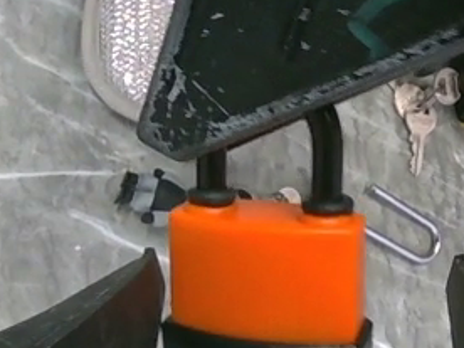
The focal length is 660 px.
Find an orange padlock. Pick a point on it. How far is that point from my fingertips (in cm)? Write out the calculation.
Where the fingertips would meet: at (301, 278), depth ≈ 14.9 cm
Orange padlock: at (266, 330), depth ≈ 13.7 cm
Forward = object depth - fingertip depth = 13.7 - 14.9 = -1.2 cm
Right of the fingertips ≈ -0.7 cm
Down from the fingertips ≈ 0.9 cm
Straight-line distance = sqrt(forward^2 + right^2 + down^2) = sqrt((-1.2)^2 + (-0.7)^2 + 0.9^2) = 1.7 cm
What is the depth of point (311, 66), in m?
0.119
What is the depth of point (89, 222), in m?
0.285
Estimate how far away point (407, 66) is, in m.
0.114
